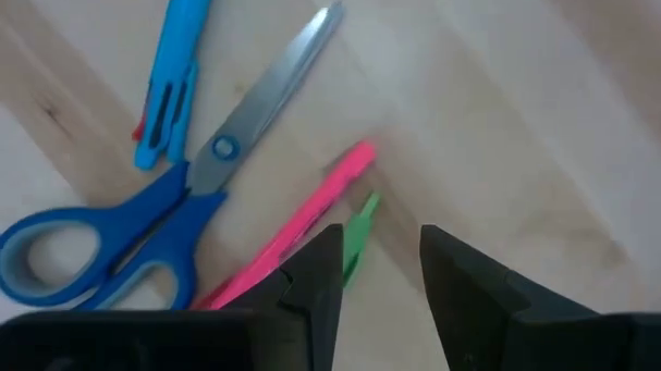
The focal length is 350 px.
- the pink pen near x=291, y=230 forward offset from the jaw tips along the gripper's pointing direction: 38 mm
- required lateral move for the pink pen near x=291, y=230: left
